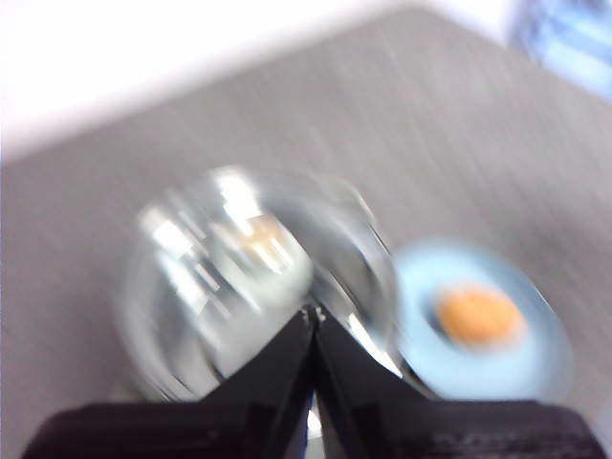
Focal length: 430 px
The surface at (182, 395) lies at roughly 32.5 cm from the camera.
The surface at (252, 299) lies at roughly 36.1 cm from the camera.
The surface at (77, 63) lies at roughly 67.7 cm from the camera.
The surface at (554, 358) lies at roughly 49.3 cm from the camera.
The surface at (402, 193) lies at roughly 68.5 cm from the camera.
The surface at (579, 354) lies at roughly 51.0 cm from the camera.
